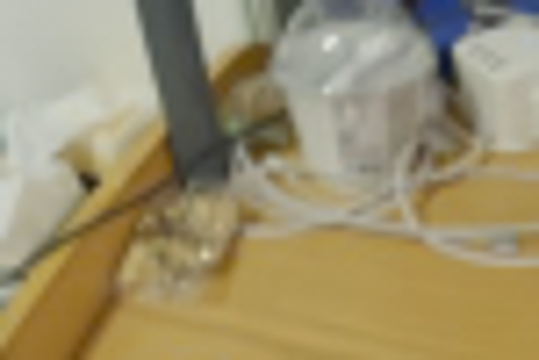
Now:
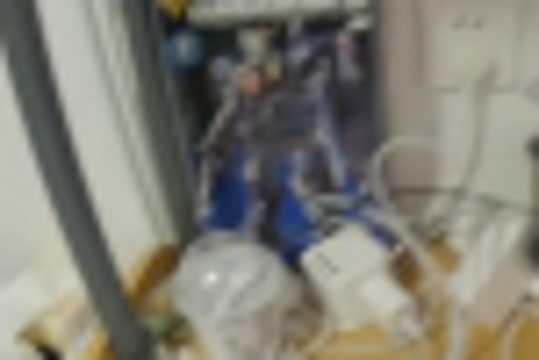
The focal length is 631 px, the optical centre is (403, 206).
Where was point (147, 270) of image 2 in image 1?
[235, 61]
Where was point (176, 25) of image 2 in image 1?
out of view
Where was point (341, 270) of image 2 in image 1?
[508, 63]
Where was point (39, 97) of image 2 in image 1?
out of view
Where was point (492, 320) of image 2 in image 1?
out of view
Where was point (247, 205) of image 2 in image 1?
out of view
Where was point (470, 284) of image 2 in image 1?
out of view
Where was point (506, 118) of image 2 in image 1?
out of view
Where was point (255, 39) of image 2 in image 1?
out of view
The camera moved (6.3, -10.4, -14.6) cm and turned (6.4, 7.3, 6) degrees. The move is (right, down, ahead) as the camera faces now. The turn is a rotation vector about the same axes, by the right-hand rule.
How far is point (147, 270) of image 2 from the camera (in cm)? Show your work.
In image 1: (235, 61)
Lens distortion: too large to triangulate
Depth ≈ 59.7 cm
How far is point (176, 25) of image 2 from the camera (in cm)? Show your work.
In image 1: out of view, so can't triangulate
Depth ≈ 48.6 cm
